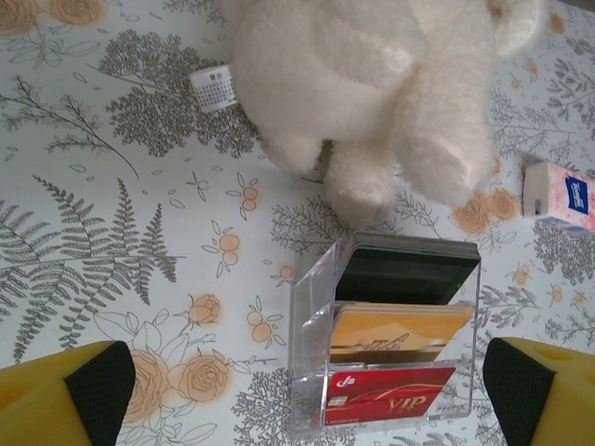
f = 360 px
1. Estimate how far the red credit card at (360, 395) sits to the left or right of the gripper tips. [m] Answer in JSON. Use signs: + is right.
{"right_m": 0.033}
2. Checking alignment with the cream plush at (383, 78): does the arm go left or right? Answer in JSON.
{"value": "right"}
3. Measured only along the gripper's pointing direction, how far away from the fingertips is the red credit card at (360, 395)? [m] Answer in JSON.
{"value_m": 0.079}
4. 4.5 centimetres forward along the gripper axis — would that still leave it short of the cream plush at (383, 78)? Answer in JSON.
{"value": true}
